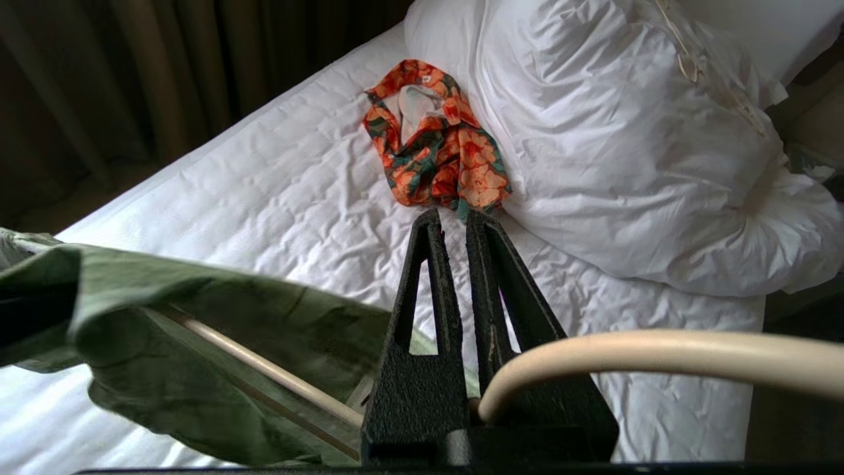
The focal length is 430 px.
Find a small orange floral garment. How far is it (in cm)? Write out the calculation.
Position in the image: (439, 155)
Edge pixels: (381, 162), (477, 121)
Apparent size = √((477 - 381)² + (162 - 121)²) = 104 px
Physical size ≈ 22.2 cm
Depth = focal length × physical size / apparent size = 430 × 22.2 / 104 = 91.8 cm
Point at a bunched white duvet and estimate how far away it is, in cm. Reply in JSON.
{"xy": [633, 151], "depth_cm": 76.1}
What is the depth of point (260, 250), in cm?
75.5
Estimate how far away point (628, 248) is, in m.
0.818
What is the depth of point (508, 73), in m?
0.859
